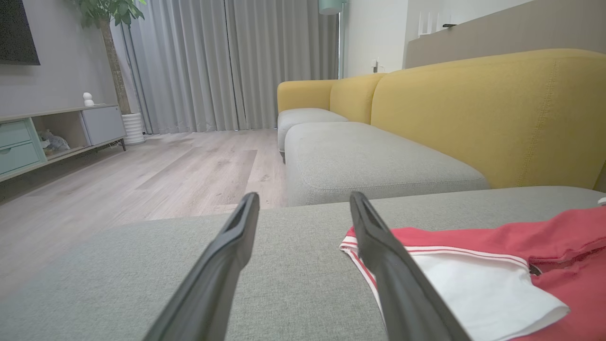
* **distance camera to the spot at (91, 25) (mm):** 2330
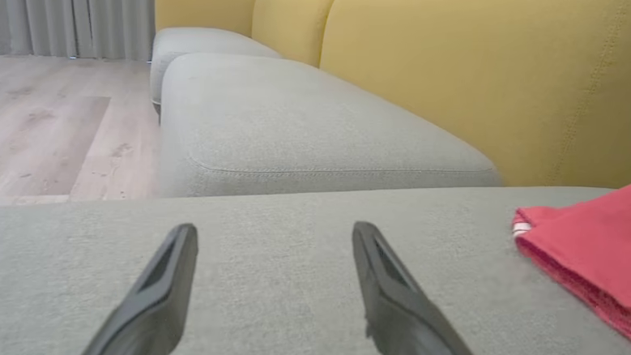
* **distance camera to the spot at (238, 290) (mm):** 228
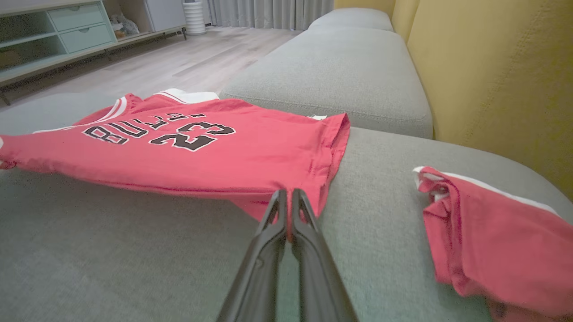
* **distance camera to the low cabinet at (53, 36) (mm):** 1474
